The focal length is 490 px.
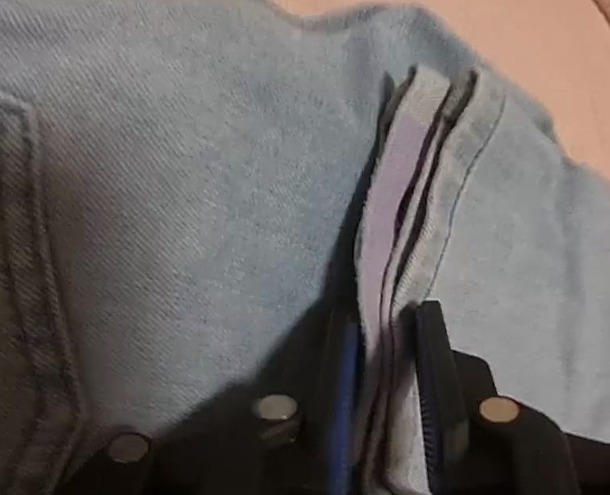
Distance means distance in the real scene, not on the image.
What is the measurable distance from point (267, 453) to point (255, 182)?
70 millimetres

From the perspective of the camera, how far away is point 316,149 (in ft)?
0.445

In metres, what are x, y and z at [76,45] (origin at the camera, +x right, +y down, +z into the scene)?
(-0.057, -0.046, 0.101)

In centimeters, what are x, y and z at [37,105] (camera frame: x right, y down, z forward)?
(-6.1, -2.9, 9.4)

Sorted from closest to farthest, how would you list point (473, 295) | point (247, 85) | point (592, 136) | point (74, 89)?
point (74, 89)
point (247, 85)
point (473, 295)
point (592, 136)

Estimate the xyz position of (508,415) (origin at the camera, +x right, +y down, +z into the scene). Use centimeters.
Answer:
(3.4, 3.0, 7.5)

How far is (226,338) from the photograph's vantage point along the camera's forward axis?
0.368ft

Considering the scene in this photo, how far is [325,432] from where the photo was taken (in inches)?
3.11

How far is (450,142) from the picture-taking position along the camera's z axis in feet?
0.513

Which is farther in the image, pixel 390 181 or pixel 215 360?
pixel 390 181

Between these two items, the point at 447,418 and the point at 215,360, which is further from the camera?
the point at 215,360

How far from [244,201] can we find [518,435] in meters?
0.082

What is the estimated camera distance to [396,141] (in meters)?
0.147

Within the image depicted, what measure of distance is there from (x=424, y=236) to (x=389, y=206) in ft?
0.050

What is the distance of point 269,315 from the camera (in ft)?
0.392

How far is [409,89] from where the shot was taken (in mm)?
155

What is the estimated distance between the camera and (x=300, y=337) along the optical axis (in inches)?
4.82

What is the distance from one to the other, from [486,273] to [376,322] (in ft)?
0.198

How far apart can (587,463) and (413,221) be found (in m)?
0.089

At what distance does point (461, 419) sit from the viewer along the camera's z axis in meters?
0.077

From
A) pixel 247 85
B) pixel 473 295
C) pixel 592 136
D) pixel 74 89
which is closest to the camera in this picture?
pixel 74 89

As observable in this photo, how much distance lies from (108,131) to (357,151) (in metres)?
0.075

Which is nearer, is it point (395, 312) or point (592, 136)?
point (395, 312)
